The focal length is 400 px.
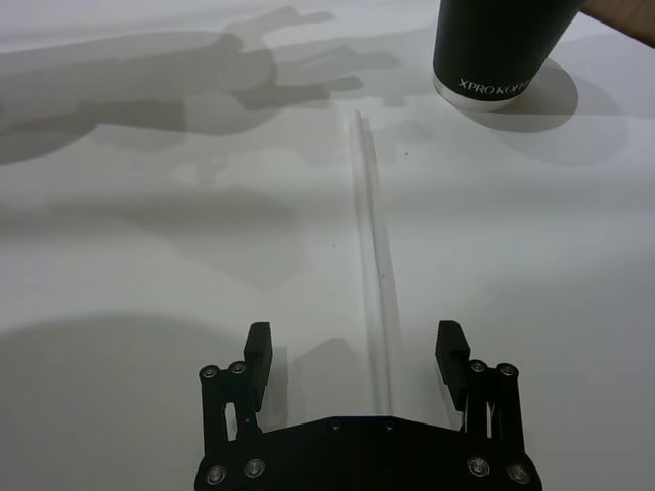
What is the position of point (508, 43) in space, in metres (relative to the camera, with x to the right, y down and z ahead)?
(0.099, -0.112, 0.220)

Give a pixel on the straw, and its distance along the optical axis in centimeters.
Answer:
(372, 226), 22.8 centimeters

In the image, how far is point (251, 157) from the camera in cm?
25.2

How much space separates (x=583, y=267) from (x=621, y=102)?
5.67 inches

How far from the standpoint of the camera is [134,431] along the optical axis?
17.4cm

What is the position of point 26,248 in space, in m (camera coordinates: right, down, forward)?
(-0.167, 0.001, 0.219)

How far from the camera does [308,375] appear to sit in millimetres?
187

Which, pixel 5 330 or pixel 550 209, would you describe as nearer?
pixel 5 330

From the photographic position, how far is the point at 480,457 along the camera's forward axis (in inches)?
3.96

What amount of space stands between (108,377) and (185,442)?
0.159ft

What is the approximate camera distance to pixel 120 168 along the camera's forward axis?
0.247 meters

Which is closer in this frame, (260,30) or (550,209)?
(550,209)

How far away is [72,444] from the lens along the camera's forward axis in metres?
0.171

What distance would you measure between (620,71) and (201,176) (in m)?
0.311

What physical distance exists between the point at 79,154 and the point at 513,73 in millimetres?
273

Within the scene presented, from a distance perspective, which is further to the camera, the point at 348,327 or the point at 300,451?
the point at 348,327

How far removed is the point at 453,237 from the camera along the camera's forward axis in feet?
0.738

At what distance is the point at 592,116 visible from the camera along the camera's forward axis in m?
0.272
